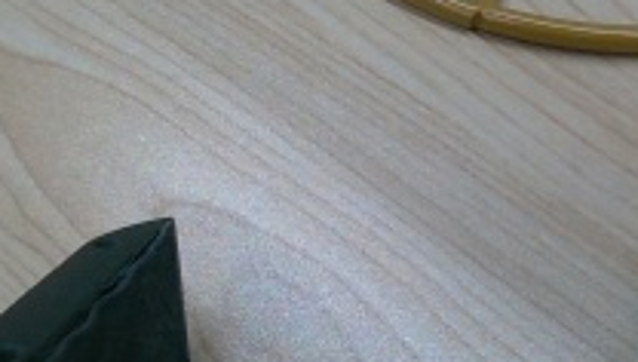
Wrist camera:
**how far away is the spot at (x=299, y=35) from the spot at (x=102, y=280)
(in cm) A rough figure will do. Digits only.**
8

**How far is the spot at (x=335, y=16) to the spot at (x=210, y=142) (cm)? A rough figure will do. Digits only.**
4

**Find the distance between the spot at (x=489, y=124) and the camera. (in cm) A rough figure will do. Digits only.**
12

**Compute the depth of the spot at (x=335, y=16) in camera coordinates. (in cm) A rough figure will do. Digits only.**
14

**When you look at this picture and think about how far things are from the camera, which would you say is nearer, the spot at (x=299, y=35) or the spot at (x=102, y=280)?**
spot at (x=102, y=280)

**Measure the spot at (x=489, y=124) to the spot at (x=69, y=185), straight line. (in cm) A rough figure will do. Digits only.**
7

